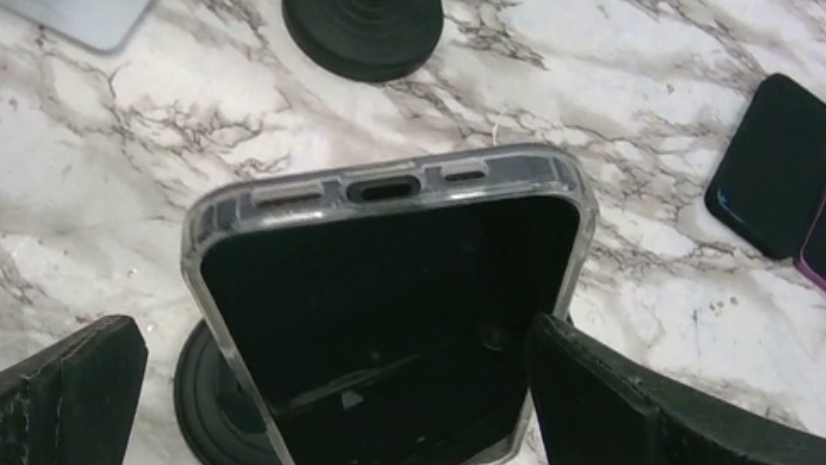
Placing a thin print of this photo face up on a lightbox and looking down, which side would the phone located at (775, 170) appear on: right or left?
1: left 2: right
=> 2
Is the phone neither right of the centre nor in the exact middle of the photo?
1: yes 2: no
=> 2
